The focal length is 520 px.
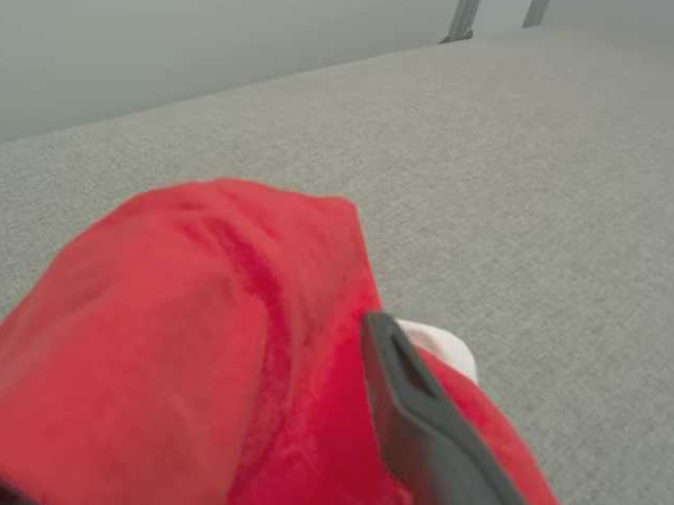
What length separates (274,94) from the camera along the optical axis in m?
0.405

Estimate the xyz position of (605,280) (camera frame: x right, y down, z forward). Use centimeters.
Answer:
(13.4, 1.5, 27.8)

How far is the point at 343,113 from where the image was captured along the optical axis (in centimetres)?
38.2

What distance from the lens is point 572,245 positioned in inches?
11.64

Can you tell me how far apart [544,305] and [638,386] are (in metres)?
0.050

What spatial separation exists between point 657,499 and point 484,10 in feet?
3.610

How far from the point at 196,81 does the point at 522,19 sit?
66.4 cm

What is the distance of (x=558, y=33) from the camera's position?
64.9 cm

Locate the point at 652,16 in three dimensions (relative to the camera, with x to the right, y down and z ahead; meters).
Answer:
(0.487, -0.367, 0.889)

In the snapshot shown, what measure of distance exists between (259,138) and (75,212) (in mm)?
130

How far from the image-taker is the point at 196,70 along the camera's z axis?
72.6cm

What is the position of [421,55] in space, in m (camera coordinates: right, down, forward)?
(0.077, -0.186, 0.518)

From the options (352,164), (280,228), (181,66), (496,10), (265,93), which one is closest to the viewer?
(280,228)

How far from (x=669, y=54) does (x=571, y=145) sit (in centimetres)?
36.1

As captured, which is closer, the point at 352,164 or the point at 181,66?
the point at 352,164

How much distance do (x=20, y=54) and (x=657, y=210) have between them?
0.613 metres

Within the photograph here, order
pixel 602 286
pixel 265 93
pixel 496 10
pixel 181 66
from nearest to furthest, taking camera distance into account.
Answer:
1. pixel 602 286
2. pixel 265 93
3. pixel 181 66
4. pixel 496 10

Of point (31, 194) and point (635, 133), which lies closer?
point (31, 194)

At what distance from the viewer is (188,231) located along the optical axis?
4.02 inches

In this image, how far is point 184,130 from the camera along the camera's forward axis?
13.44 inches

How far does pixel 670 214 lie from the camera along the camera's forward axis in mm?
340

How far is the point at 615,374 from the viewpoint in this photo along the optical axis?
0.229 m

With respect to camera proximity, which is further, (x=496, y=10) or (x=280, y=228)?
(x=496, y=10)
